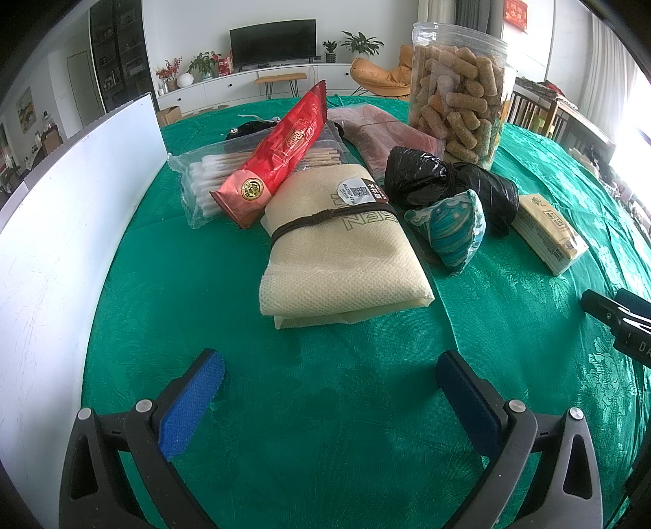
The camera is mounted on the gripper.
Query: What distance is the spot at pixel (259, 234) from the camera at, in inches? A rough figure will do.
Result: 6 inches
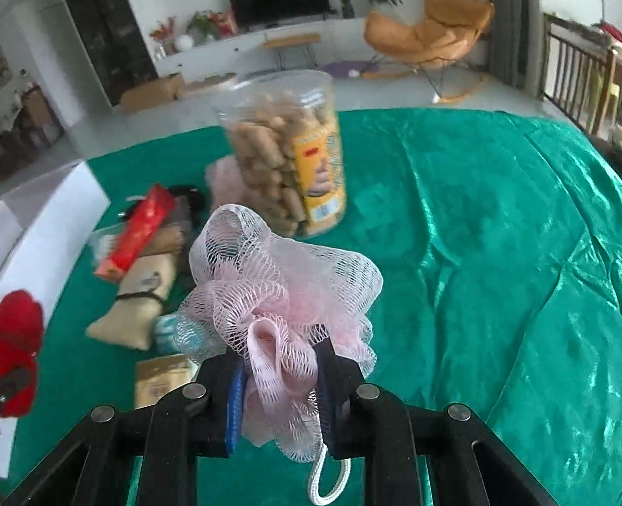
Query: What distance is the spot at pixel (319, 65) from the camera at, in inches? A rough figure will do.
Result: 88 inches
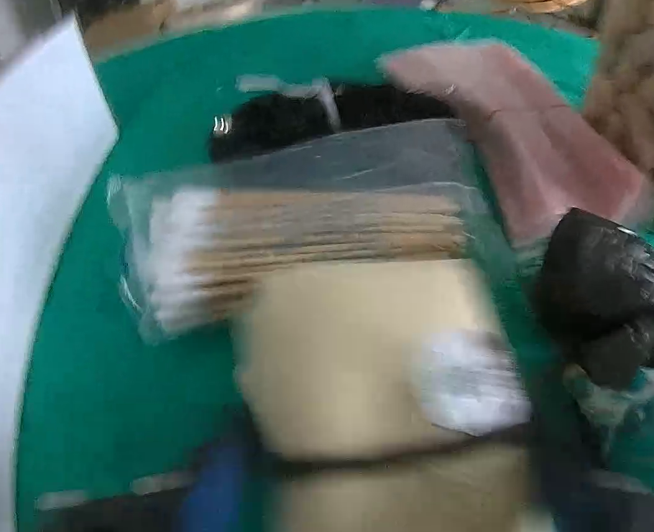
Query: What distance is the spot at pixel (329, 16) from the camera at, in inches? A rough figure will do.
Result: 13 inches
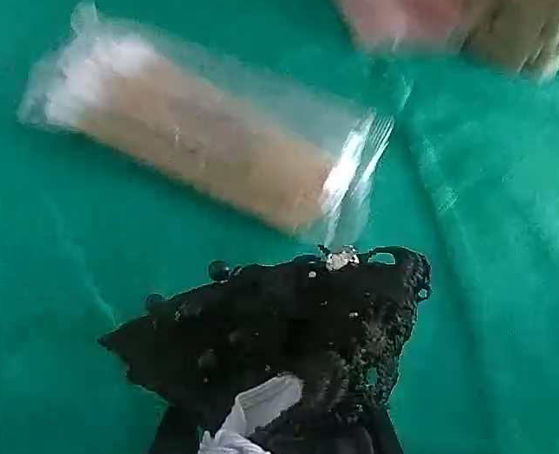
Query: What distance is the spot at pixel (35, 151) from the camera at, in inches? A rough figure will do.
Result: 8 inches
